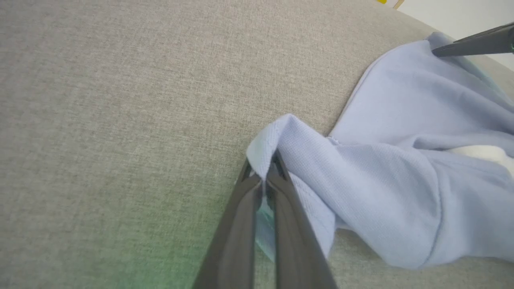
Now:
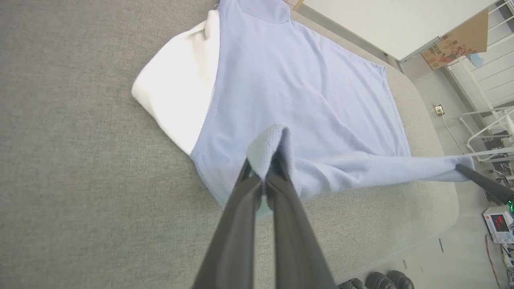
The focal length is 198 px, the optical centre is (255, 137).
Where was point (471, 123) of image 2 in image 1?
out of view
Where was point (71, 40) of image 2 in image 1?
[170, 38]
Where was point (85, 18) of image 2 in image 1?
[187, 14]
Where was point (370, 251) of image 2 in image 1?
out of view
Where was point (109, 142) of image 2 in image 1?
[206, 178]
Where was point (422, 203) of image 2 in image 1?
out of view
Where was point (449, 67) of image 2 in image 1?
out of view
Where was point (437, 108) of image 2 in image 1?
out of view
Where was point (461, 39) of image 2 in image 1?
out of view
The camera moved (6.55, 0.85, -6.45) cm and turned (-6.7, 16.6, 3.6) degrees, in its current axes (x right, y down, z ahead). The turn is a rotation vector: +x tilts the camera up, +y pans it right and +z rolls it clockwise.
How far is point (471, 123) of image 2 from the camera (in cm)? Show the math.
Match in image 1: out of view, so can't triangulate
Depth: about 213.3 cm
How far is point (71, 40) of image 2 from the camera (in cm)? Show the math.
Match in image 1: (170, 38)
Lens distortion: too large to triangulate
Depth: about 16.9 cm
